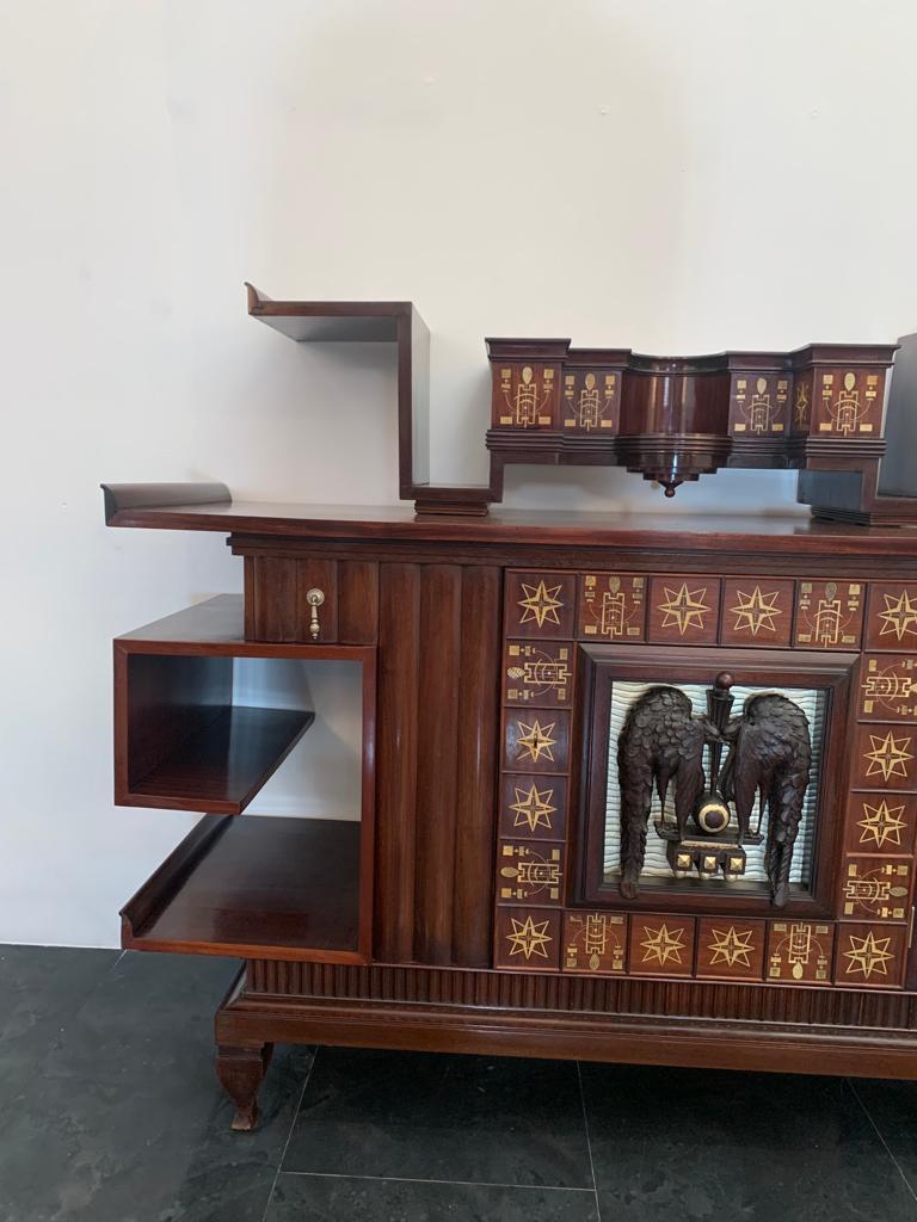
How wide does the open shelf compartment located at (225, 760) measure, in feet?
About 1.5 ft.

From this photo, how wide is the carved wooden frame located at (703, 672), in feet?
About 1.4 ft.

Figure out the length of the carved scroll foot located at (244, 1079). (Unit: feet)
About 0.5 ft.

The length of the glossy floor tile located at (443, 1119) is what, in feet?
About 1.6 ft.

